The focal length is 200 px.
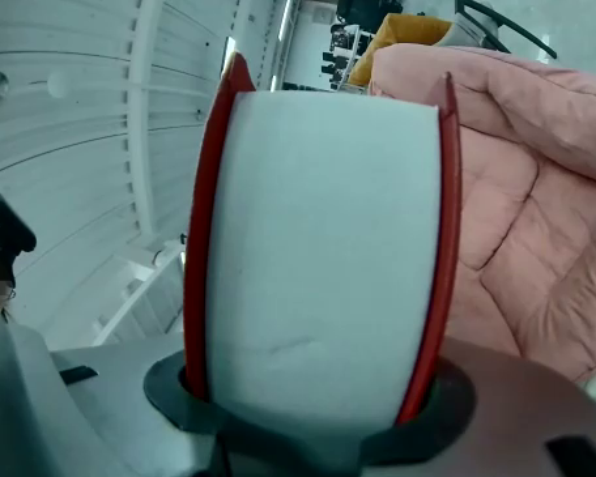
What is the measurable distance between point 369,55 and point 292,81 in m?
5.14

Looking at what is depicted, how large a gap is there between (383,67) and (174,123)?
109.61 inches

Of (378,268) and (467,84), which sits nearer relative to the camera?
(378,268)

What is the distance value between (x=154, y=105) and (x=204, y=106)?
109.7 centimetres

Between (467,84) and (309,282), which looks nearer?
(309,282)

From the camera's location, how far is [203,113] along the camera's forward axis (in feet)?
8.79

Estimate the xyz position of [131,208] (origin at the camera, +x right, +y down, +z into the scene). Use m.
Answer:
(-1.958, -0.310, 1.935)

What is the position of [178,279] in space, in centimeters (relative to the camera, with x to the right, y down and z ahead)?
(-98.3, 34.6, 150.6)

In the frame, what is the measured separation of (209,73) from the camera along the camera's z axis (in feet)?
7.85

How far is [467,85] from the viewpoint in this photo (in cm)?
26.3

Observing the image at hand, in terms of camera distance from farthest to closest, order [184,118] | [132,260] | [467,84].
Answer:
[184,118] > [132,260] > [467,84]

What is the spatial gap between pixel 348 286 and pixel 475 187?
61.2 cm

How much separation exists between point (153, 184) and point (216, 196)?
2.86 m

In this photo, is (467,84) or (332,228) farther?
(467,84)

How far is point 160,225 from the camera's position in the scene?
2.42m

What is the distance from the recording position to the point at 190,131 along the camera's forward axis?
2.55 meters

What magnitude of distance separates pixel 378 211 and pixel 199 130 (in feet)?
11.77

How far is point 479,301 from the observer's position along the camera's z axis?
0.36 m

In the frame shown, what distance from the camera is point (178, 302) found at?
5.160ft

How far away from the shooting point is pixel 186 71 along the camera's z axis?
6.277ft

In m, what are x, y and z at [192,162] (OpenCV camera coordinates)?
(-1.733, -1.205, 2.893)

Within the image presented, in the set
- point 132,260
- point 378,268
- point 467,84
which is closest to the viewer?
point 378,268

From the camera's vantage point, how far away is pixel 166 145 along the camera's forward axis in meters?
2.18
